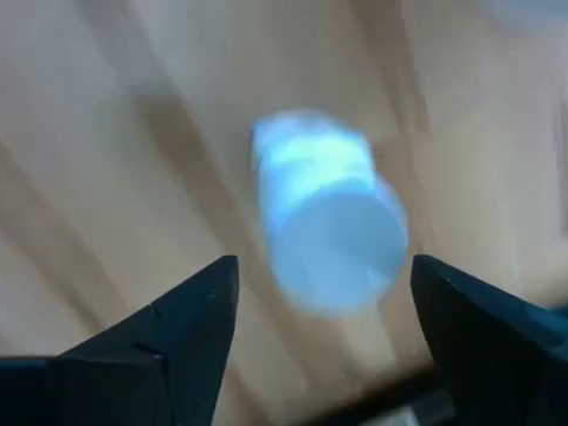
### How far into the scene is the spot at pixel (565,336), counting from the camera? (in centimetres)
About 6.1 cm from the camera.

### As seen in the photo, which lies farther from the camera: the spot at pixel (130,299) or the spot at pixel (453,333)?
I'd go with the spot at pixel (130,299).

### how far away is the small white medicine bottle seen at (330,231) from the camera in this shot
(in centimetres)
About 9.1 cm from the camera.

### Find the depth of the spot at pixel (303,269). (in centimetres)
Its depth is about 9.3 cm.

